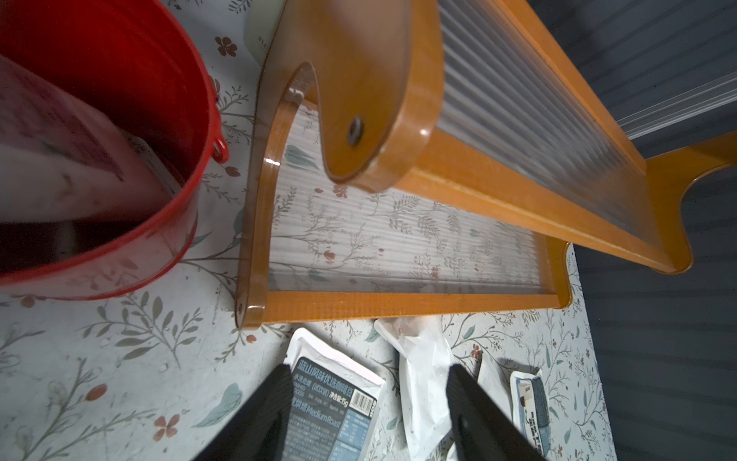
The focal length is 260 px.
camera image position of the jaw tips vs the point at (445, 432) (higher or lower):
higher
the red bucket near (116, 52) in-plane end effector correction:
left: 101 mm / up: 101 mm
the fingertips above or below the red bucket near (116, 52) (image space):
below
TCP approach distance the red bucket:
61 mm
